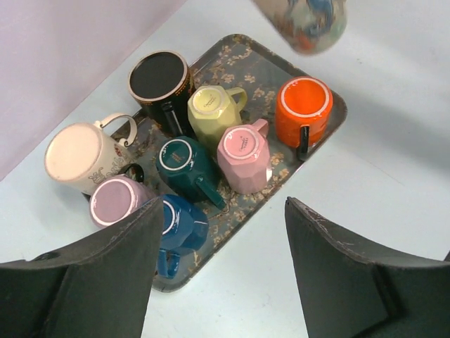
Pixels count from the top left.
Along the approach vector, what's the offset from the TCP to the cream mug at <83, 156> (cm)? -> 19.7 centimeters
Estimate how far from the lens the dark mug at <162, 86> is. [cm] -> 42.6 centimeters
In 3D, how far are the fingertips from the orange mug at <304, 107> (cm)? -> 30.4 centimeters
After a 8.7 centimeters push forward along its pointing axis, is the end effector still shy of the faceted pink mug at <242, 149>? Yes or no? -> yes
What side-to-side motion aligns the claw with the faceted pink mug at <242, 149> (cm)? -> 2.3 centimeters right
Is it a move to the right to line the TCP up with the cream mug at <83, 156>? Yes or no? -> no
does the gripper need to shift left to line up with the dark mug at <162, 86>
Yes or no? -> yes
